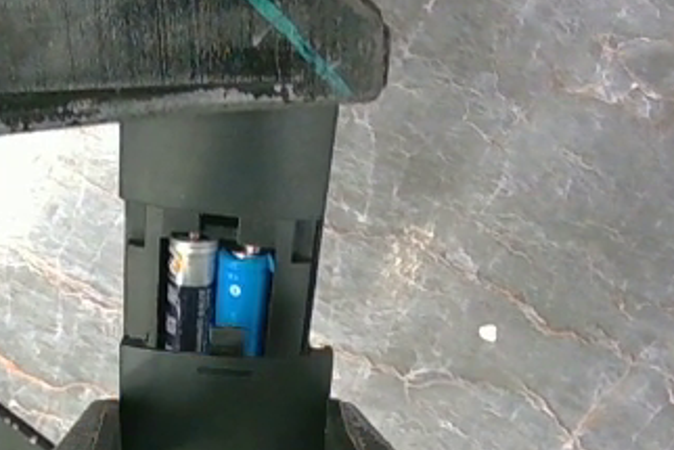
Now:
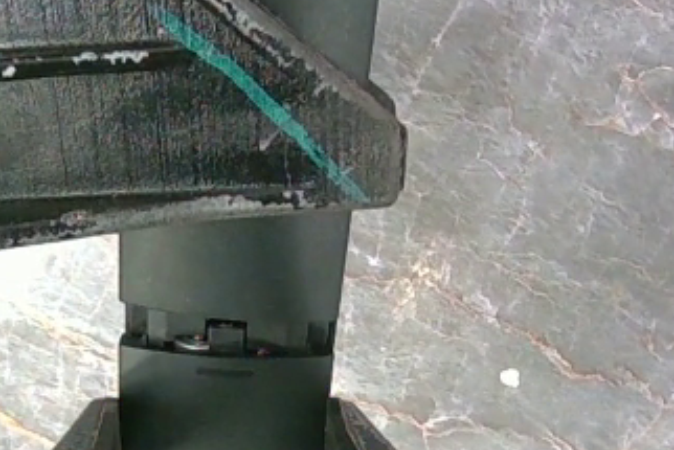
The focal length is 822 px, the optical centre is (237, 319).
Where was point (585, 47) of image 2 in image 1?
[568, 17]
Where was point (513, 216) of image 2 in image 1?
[496, 178]
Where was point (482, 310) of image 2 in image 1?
[464, 267]
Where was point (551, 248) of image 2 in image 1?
[531, 209]
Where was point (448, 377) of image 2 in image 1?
[430, 331]
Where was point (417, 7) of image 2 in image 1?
out of view
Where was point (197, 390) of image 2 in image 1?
moved
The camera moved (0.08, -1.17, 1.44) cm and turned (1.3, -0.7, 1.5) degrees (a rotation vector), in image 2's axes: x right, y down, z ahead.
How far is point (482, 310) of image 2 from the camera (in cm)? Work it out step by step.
In image 1: (464, 267)
Lens distortion: small
Corrected for the turn = (464, 267) rotated by (-1.3, 0.7, -1.5) degrees = (473, 279)
Shift in y = 279 - 310 = -31 px
Pixels from centre = 279 - 319 = -40 px
Depth = (focal length · move down - pixels from centre · move ahead) / shift = (822 · (-1.17) - (-40) · 1.44) / (-31) = (-961.74 - (-57.6)) / (-31) = -904.14 / (-31) = 29.2 cm
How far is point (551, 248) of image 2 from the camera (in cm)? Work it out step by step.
In image 1: (531, 209)
Lens distortion: small
Corrected for the turn = (531, 209) rotated by (-1.3, 0.7, -1.5) degrees = (539, 220)
Shift in y = 220 - 248 = -28 px
Pixels from centre = 220 - 319 = -99 px
Depth = (focal length · move down - pixels from centre · move ahead) / shift = (822 · (-1.17) - (-99) · 1.44) / (-28) = (-961.74 - (-142.56)) / (-28) = -819.18 / (-28) = 29.3 cm
